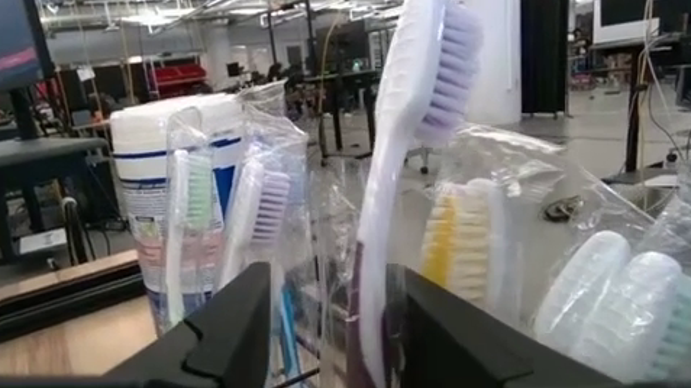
What planar nudge makes the fingers point straight at the toothbrush at (429, 76), in centimetres? right 1.8, up 4.7
What's the depth of the toothbrush at (429, 76) in this frame, in centimetres? Leave out the unit. 9.1
